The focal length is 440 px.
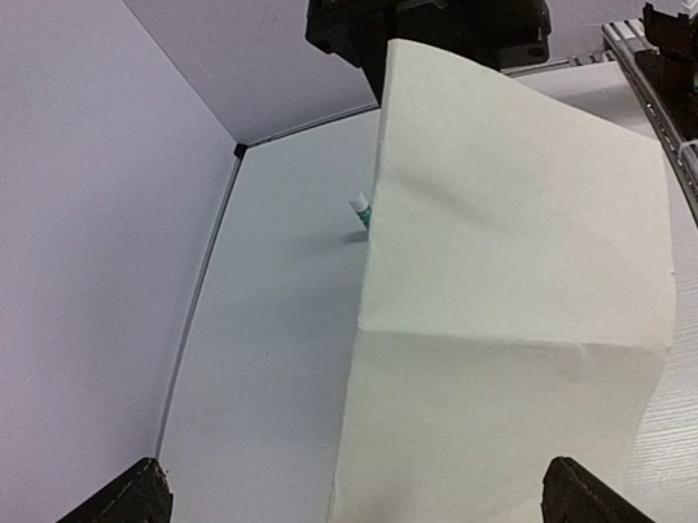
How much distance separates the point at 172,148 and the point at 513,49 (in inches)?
26.45

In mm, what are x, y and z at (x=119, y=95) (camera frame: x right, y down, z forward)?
(-371, -268, 611)

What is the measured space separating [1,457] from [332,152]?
657 millimetres

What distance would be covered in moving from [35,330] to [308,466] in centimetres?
36.5

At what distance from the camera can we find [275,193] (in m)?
0.733

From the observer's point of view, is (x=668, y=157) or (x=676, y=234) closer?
(x=676, y=234)

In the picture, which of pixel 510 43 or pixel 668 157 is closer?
pixel 510 43

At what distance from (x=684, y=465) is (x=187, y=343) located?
0.654 m

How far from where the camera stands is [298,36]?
2.246ft

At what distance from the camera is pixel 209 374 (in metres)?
0.584

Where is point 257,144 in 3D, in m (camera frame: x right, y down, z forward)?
(-0.187, -0.238, 0.862)

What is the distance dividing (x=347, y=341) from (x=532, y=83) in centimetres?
48.4

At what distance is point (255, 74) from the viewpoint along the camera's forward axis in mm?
752

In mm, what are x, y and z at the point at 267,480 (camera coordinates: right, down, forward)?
(-95, 253, 460)

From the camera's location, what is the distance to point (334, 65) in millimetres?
728

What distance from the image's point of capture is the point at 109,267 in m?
0.562

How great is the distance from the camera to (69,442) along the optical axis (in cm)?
44.2

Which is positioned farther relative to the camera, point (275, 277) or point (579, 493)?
point (275, 277)

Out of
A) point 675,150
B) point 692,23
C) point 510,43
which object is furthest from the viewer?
point 675,150

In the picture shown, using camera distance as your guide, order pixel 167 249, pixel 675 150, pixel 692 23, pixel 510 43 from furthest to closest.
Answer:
pixel 167 249 > pixel 675 150 > pixel 692 23 > pixel 510 43

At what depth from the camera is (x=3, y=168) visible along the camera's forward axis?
0.419 meters

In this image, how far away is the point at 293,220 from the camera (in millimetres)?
675

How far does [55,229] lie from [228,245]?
0.294 metres
